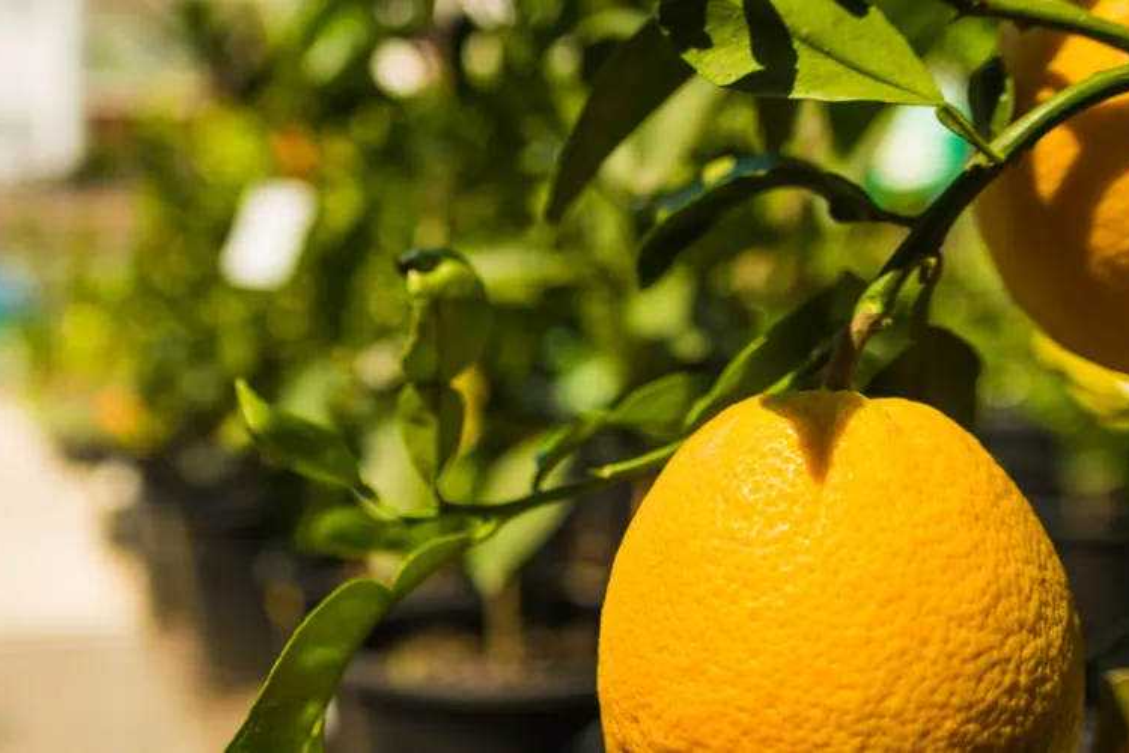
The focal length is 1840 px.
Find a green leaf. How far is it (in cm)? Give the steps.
Position in the image: (735, 195)
Edge pixels: (643, 237), (851, 179)
Span in the image = sqrt((851 - 643)^2 + (237 - 179)^2) = 216 px
Real span ≈ 4.1 cm
Depth = focal length * real span / span in the image = 1840 * 4.1 / 216 = 34.9 cm
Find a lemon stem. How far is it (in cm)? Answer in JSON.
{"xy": [967, 195], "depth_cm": 31.0}
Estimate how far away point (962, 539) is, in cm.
30.3
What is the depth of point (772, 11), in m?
0.324
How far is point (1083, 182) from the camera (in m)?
0.341
